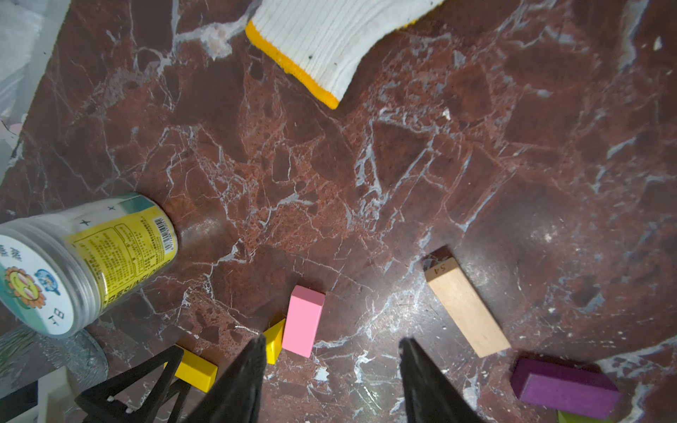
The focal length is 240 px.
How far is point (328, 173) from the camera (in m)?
0.183
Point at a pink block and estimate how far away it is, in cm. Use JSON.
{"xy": [306, 301], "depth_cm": 20.5}
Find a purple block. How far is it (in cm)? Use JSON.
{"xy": [562, 388], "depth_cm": 18.0}
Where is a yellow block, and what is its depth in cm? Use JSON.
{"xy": [273, 333], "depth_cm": 22.2}
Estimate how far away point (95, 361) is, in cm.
32.4
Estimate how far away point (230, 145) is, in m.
0.193
